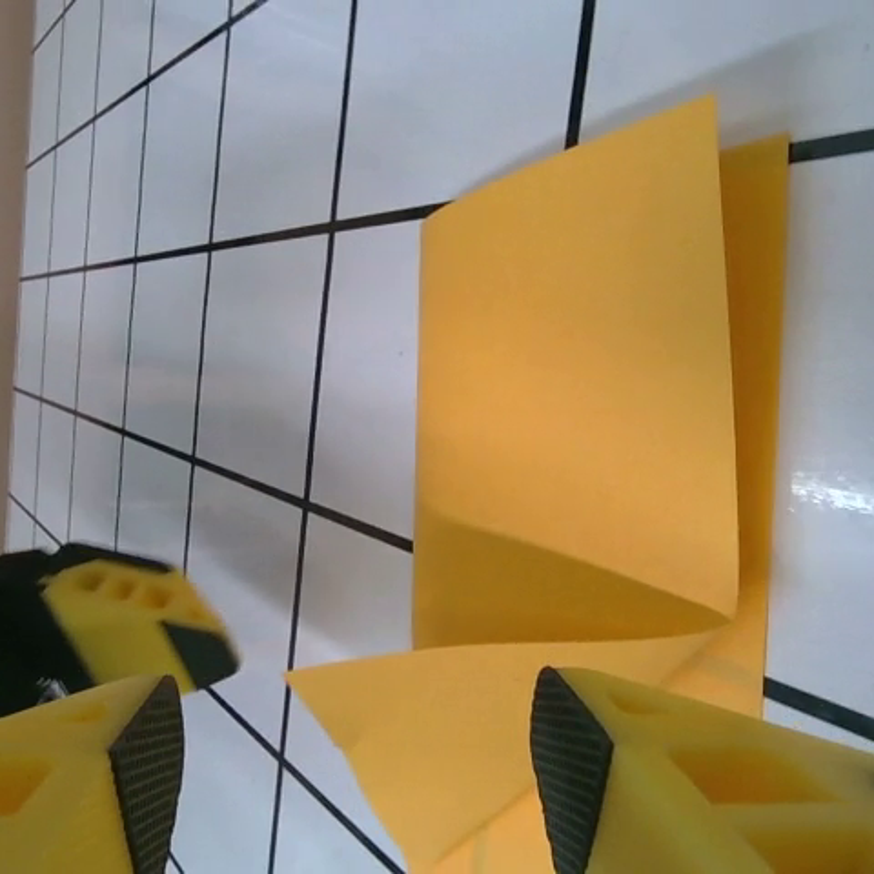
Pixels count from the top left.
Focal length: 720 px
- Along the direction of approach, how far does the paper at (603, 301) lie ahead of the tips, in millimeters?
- 94mm
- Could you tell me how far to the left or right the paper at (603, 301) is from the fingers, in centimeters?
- 5.8cm right
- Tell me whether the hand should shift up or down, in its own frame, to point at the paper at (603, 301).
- up
